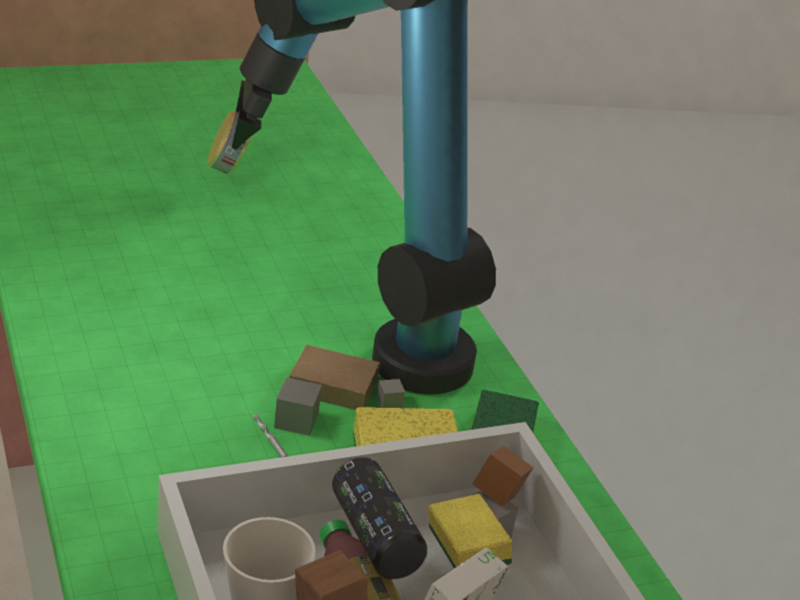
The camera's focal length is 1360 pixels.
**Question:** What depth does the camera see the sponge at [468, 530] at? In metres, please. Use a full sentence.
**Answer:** Measured from the camera, the sponge at [468, 530] is 1.32 m away.

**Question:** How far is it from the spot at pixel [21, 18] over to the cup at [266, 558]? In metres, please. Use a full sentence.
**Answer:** The Euclidean distance from the spot at pixel [21, 18] to the cup at [266, 558] measures 1.22 m.

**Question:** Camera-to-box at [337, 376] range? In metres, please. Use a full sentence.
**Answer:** Looking through the camera, the box at [337, 376] is about 1.59 m away.

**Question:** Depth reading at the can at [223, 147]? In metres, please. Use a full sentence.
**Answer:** The distance between the lens and the can at [223, 147] is 1.87 m.

